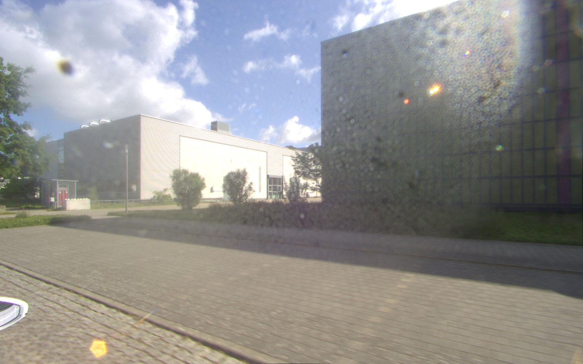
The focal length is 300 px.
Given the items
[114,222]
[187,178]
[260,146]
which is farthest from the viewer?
[260,146]

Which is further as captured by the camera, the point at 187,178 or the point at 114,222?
the point at 187,178

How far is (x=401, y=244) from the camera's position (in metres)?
7.71

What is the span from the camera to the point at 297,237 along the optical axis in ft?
29.3

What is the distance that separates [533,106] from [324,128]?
1023cm

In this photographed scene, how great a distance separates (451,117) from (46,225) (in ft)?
63.3

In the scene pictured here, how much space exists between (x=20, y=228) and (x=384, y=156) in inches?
670

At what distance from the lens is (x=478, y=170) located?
560 inches

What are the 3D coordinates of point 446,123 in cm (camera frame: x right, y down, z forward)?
(778, -312, 1500)

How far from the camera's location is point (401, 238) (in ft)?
27.9

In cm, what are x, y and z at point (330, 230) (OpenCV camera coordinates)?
(135, 145, 1049)

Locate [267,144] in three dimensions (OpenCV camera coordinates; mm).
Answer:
(-3778, -6578, 46882)

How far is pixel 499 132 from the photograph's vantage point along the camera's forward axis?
1383cm

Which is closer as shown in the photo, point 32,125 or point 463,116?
point 463,116

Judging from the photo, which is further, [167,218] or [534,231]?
[167,218]

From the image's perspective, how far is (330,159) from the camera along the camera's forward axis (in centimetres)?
1225

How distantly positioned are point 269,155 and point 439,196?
3457 centimetres

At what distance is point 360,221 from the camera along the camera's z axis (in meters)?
10.4

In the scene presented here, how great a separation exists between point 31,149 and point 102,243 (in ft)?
59.1

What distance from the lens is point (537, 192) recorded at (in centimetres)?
1307

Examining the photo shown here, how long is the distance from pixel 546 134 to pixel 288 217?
38.4 feet

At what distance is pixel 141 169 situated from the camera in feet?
96.5

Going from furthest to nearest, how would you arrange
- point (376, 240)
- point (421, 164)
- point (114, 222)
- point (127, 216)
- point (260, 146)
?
point (260, 146), point (127, 216), point (114, 222), point (421, 164), point (376, 240)
